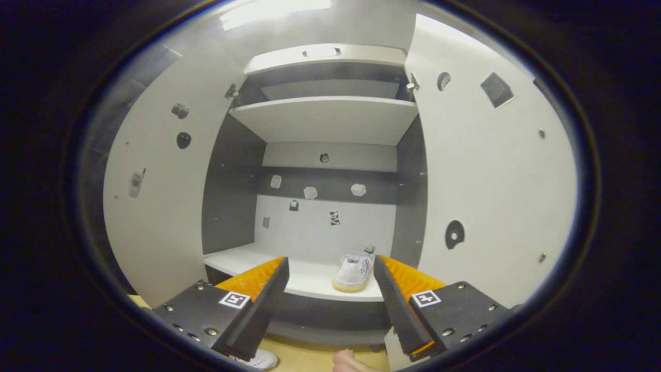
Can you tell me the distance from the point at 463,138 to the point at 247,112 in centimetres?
50.2

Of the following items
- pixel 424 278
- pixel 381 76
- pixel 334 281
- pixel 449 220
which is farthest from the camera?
pixel 381 76

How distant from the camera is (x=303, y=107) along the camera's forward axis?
375 mm

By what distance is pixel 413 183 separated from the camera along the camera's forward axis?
1.259 feet

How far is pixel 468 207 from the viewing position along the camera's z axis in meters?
0.145

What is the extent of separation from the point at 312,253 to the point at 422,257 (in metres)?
0.410

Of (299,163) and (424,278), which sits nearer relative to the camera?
(424,278)

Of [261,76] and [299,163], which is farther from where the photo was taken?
[299,163]

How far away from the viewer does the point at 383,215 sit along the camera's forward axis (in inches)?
21.52

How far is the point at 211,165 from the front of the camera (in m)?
0.345

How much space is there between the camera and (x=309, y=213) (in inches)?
22.48

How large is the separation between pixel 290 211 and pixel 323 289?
1.140ft

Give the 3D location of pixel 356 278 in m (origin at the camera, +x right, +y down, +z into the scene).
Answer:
(0.049, 0.196, 0.280)

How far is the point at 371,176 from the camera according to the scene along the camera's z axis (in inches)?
22.09

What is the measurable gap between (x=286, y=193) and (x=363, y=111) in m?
0.403

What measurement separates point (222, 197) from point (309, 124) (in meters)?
0.358

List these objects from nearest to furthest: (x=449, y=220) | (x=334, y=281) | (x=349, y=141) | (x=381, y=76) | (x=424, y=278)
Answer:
(x=424, y=278), (x=449, y=220), (x=334, y=281), (x=381, y=76), (x=349, y=141)

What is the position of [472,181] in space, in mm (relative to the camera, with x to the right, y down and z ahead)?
(162, -11, 140)

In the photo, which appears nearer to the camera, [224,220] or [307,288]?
[307,288]

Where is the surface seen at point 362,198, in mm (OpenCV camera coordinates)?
(107, 34, 558)

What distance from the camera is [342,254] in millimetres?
548

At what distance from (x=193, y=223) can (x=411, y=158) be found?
584 millimetres

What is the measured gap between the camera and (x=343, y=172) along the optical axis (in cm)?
57.1
